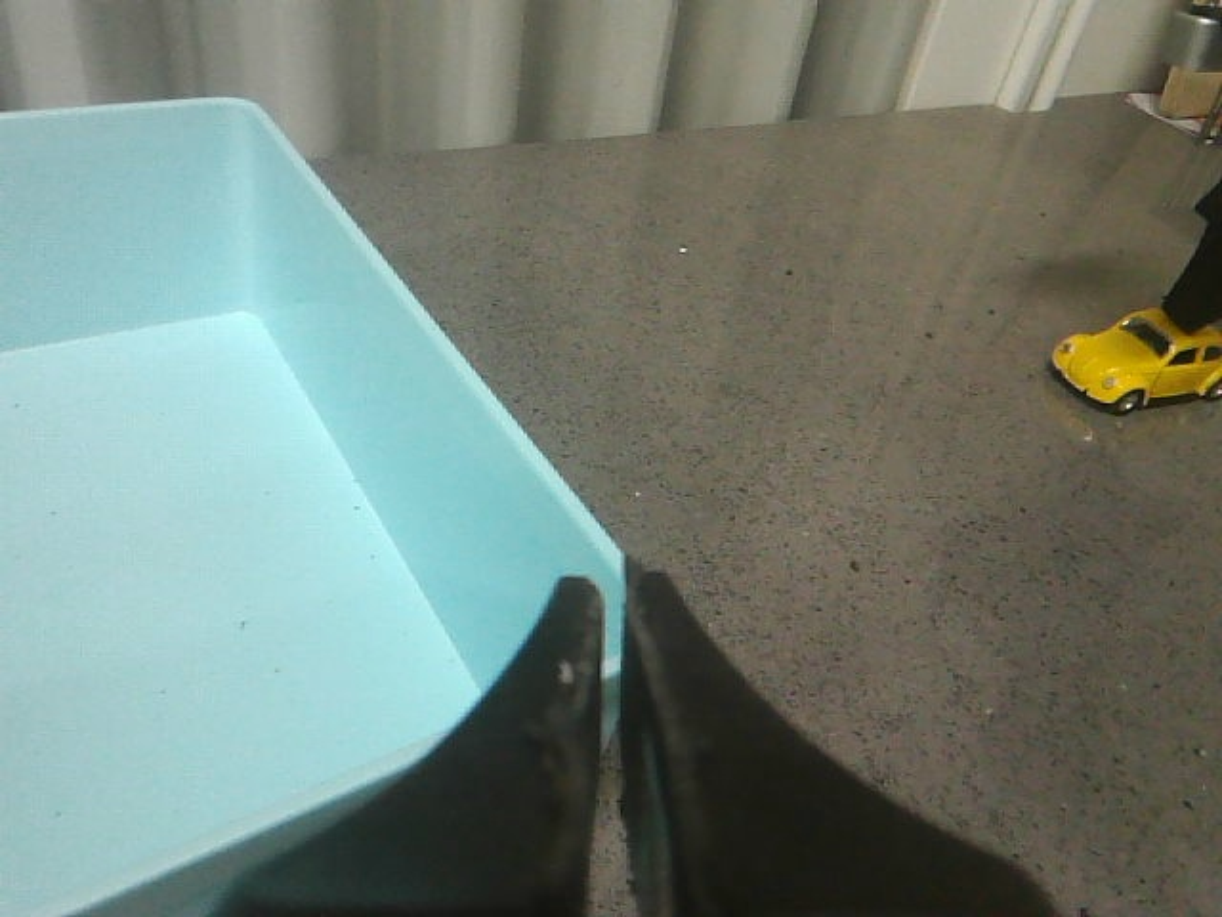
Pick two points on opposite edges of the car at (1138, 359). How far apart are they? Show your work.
Actual size ≈ 4.9 cm
Edges: (1131, 313), (1146, 404)
Size in the image = √((1146 - 1131)² + (404 - 313)²) = 92 px
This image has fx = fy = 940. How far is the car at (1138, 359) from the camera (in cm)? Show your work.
Distance from the camera = focal length · actual size / size in the image = 940 · 4.9 / 92 = 50.1 cm
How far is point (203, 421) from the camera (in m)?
0.371
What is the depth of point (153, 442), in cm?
35.8
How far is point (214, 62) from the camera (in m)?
0.569
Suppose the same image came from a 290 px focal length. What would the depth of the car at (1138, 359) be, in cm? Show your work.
Distance from the camera = focal length · actual size / size in the image = 290 · 4.9 / 92 = 15.4 cm
